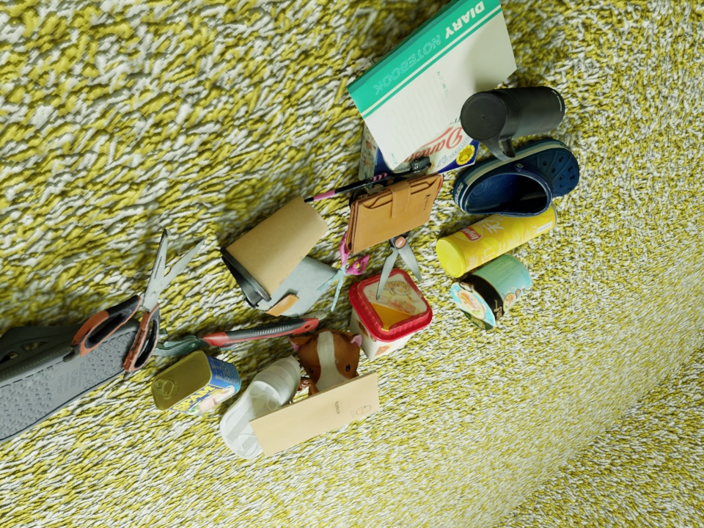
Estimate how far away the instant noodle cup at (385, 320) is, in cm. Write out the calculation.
Edge pixels: (350, 330), (419, 289)
Physical size across the line of sight ≈ 13.1 cm
Size in pixels = sqrt((419 - 350)^2 + (330 - 289)^2) = 80 px
Focal length ≈ 670 px
Depth = focal length * physical size / size in pixels = 670 * 13.1 / 80 = 109.7 cm
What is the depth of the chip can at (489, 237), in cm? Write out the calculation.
Edge pixels: (440, 262), (555, 210)
Physical size across the line of sight ≈ 21.7 cm
Size in pixels = sqrt((555 - 440)^2 + (262 - 210)^2) = 126 px
Depth = focal length * physical size / size in pixels = 670 * 21.7 / 126 = 115.4 cm
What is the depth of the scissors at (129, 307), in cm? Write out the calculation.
Edge pixels: (64, 360), (203, 239)
Physical size across the line of sight ≈ 22.4 cm
Size in pixels = sqrt((203 - 64)^2 + (360 - 239)^2) = 184 px
Depth = focal length * physical size / size in pixels = 670 * 22.4 / 184 = 81.6 cm
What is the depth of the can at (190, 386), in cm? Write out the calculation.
Edge pixels: (156, 407), (231, 363)
Physical size across the line of sight ≈ 12.7 cm
Size in pixels = sqrt((231 - 156)^2 + (407 - 363)^2) = 87 px
Depth = focal length * physical size / size in pixels = 670 * 12.7 / 87 = 97.8 cm
